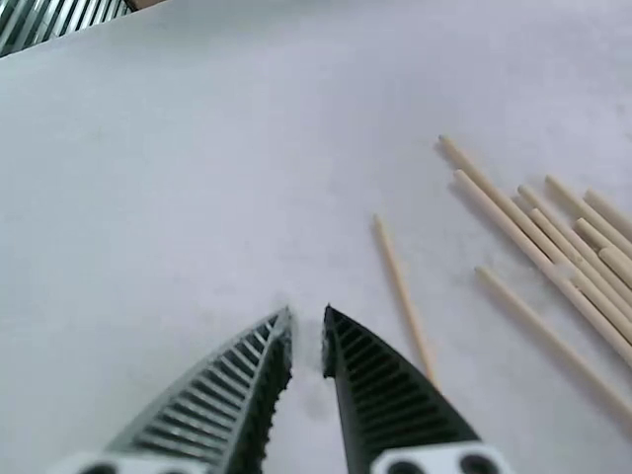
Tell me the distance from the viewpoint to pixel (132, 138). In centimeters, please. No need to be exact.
about 34 centimeters
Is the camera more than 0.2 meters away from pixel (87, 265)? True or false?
true
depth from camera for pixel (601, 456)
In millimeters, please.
about 161 millimeters
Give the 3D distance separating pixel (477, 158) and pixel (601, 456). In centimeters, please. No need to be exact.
about 15 centimeters
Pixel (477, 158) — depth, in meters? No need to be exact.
about 0.24 meters
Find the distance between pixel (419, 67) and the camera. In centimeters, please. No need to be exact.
about 29 centimeters
